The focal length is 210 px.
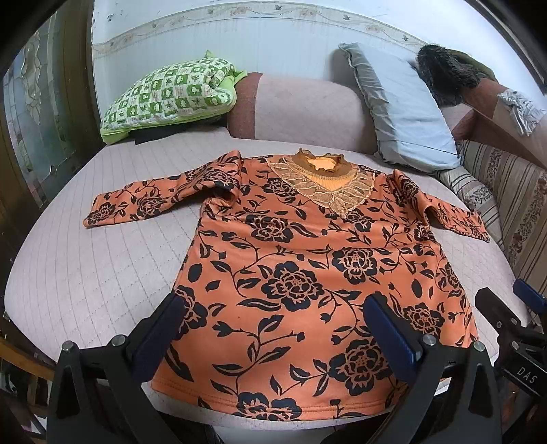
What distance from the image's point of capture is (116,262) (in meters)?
0.28

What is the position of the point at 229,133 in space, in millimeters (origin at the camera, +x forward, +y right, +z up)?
(668, -148, 356)

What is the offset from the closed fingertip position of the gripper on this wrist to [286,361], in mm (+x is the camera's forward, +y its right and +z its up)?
(73, 16, -106)

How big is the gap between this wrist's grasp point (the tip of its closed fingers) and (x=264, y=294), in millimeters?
136

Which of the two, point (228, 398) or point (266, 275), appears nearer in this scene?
point (228, 398)

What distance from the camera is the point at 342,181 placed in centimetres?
47.7

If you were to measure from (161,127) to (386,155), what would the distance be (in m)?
0.78

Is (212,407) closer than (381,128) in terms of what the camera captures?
Yes

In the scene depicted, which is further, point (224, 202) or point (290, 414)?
point (224, 202)

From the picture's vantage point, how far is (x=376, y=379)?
0.19 metres

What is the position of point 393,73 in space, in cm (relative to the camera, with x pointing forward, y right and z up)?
(49.0, 43.3, 58.0)

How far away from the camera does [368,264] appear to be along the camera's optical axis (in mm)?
298

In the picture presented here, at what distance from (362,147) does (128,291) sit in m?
0.78

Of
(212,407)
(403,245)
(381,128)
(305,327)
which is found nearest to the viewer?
(212,407)

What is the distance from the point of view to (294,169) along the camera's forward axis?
49.5cm

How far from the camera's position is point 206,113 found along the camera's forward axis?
1.827ft

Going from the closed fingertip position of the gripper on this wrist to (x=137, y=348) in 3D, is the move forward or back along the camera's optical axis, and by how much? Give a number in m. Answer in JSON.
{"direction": "back", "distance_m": 0.068}

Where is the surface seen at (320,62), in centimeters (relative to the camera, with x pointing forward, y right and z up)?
(64.7, 20.1, 72.3)

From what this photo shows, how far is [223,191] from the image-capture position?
374 millimetres

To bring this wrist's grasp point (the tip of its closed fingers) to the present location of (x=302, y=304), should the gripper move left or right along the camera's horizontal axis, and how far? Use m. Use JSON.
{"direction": "right", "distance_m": 0.038}

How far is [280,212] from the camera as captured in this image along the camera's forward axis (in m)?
0.38

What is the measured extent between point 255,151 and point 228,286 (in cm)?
43.0

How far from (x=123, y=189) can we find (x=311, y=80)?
689mm

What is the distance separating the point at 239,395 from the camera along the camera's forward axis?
6.89 inches

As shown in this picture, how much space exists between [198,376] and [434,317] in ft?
1.09

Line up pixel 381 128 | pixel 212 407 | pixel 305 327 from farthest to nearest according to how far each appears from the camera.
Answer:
1. pixel 381 128
2. pixel 305 327
3. pixel 212 407

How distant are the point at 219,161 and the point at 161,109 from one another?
1.133 ft
